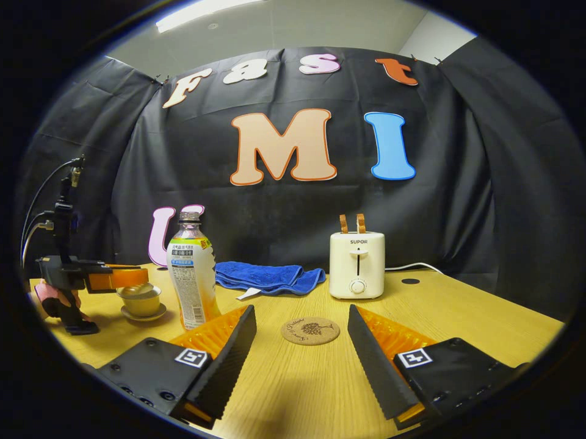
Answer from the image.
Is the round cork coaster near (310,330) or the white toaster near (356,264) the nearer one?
the round cork coaster
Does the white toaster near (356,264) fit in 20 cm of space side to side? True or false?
true
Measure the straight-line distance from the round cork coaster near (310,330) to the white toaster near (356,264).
218 mm
